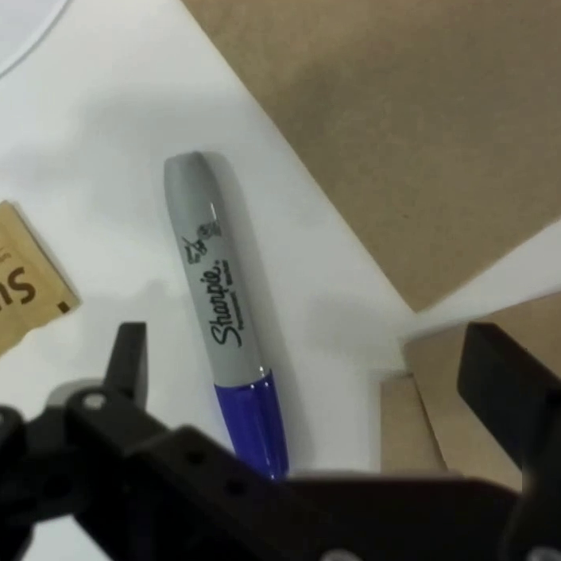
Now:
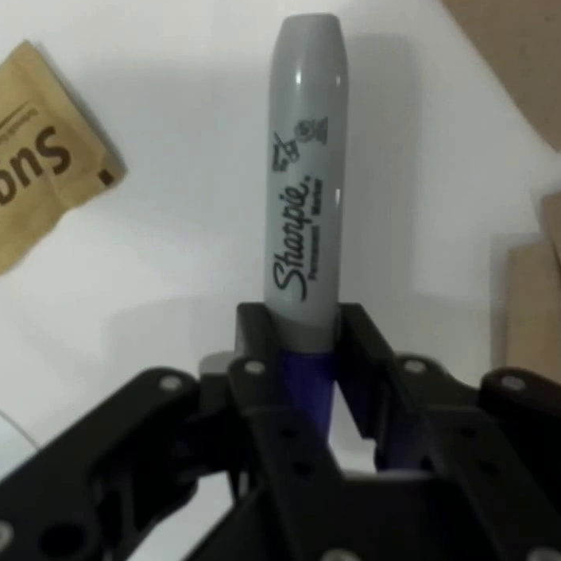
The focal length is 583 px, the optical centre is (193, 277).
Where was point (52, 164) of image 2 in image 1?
[20, 296]
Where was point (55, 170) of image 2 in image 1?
[22, 300]
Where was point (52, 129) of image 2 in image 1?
[21, 269]
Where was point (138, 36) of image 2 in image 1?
[95, 204]
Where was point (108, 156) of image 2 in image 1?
[66, 291]
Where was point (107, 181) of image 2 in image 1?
[64, 310]
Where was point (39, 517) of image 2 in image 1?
on the gripper
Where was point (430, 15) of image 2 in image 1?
[318, 207]
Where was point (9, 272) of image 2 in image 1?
out of view
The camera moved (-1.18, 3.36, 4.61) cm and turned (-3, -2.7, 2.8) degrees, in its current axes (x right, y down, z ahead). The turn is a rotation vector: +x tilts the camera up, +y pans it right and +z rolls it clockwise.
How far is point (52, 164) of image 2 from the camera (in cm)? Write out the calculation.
Match in image 1: (20, 296)
Lens distortion: small
With the camera's turn undone = (20, 296) rotated by (3, 2.7, -2.8) degrees = (50, 273)
Disparity in y = 273 - 164 = 109 px
Pixels from centre = 273 - 277 = -4 px
Depth = (focal length * move down - pixels from centre * move ahead) / disparity = (583 * 3.36 - (-4) * 4.61) / 109 = (1958.88 - (-18.44)) / 109 = 1977.32 / 109 = 18.1 cm
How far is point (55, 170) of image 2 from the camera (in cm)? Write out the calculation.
Match in image 1: (22, 300)
Lens distortion: small
With the camera's turn undone = (22, 300) rotated by (3, 2.7, -2.8) degrees = (52, 277)
Disparity in y = 277 - 170 = 107 px
Pixels from centre = 277 - 277 = 0 px
Depth = (focal length * move down - pixels from centre * move ahead) / disparity = (583 * 3.36 - 0 * 4.61) / 107 = (1958.88 - 0) / 107 = 1958.88 / 107 = 18.3 cm
